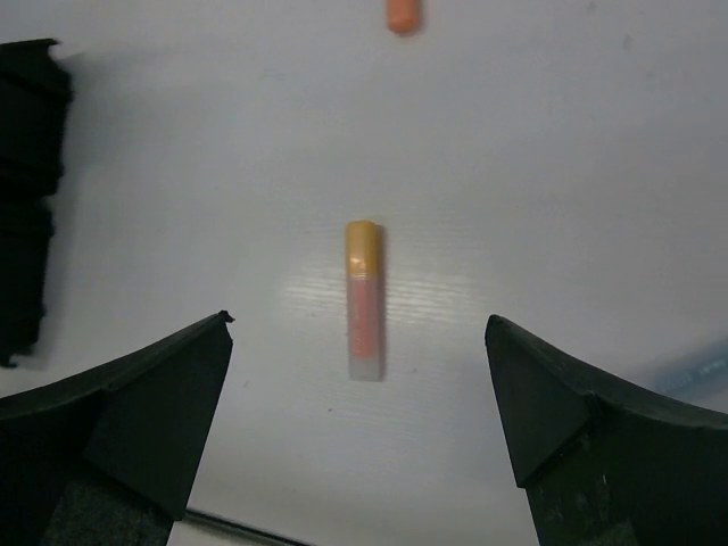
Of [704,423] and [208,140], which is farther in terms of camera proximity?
[208,140]

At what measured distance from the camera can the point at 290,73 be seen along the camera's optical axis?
0.40 m

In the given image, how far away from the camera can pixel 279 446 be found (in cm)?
34.9

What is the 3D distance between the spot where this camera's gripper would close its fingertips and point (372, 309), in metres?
0.17

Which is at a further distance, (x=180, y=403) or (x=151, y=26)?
(x=151, y=26)

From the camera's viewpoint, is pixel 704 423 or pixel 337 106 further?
pixel 337 106

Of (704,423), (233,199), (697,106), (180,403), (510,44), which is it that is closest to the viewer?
(704,423)

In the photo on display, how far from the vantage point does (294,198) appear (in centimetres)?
37.6

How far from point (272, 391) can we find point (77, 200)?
1.053 feet

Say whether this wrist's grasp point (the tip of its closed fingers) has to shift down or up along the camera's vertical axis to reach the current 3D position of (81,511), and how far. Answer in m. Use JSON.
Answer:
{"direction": "down", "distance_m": 0.022}

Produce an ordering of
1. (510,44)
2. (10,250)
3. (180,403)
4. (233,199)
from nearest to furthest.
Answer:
(180,403) < (510,44) < (233,199) < (10,250)

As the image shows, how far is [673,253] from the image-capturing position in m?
0.27

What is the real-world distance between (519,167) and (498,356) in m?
0.21

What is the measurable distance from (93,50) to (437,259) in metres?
0.48

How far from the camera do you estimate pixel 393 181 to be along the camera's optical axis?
0.34 m

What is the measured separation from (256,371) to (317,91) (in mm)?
242

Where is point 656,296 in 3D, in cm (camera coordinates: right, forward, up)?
(17.1, 26.8, -1.6)

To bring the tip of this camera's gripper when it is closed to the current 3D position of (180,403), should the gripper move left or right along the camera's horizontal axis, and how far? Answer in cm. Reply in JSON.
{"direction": "left", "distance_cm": 4.3}

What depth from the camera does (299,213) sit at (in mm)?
371

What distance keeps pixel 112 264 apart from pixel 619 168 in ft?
1.50

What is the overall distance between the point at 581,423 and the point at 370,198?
0.931ft

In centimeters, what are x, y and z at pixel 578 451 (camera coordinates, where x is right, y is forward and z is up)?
(3.8, 8.3, -3.4)

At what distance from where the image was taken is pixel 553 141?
304 mm

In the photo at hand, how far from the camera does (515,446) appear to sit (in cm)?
11.9

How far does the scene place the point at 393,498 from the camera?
0.31 meters

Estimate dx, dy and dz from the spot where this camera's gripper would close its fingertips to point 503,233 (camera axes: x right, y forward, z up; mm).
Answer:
(95, 158, 44)

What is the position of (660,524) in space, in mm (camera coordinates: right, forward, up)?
(41, 63, -37)
